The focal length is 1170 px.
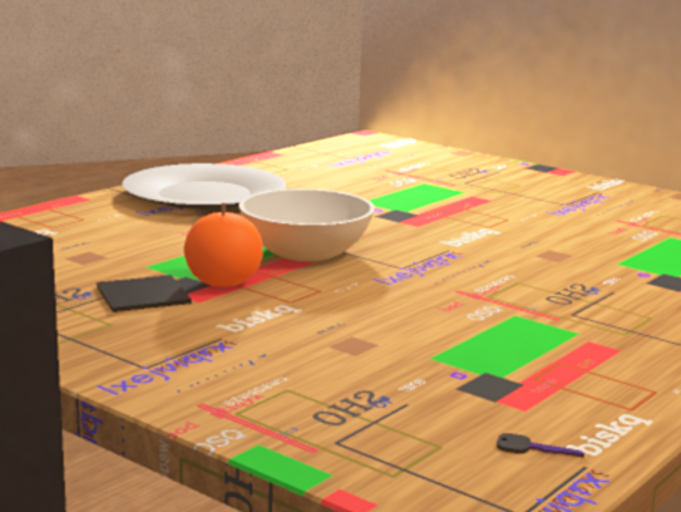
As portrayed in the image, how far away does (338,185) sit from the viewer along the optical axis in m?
1.24

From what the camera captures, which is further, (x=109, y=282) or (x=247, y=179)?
(x=247, y=179)

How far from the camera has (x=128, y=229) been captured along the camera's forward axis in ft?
3.50

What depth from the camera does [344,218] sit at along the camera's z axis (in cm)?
104.3

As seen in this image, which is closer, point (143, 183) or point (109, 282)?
point (109, 282)

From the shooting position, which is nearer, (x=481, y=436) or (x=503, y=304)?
(x=481, y=436)

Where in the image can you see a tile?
(143, 293)

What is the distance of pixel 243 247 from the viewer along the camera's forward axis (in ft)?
2.95

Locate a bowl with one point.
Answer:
(308, 210)

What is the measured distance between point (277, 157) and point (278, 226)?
0.41 metres

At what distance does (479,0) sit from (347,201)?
17.24 inches

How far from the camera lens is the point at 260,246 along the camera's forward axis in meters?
0.92

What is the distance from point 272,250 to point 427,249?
5.62 inches

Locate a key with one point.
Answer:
(525, 445)

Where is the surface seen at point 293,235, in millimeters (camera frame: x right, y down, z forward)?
(-38, -16, 957)

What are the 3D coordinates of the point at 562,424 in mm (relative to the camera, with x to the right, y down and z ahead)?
(135, 102, 705)

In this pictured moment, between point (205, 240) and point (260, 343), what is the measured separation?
117 mm

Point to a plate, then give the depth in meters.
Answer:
[201, 185], 1.209 meters

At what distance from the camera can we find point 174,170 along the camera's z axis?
4.041 feet

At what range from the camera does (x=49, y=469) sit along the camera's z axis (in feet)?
0.94

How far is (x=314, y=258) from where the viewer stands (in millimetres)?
983
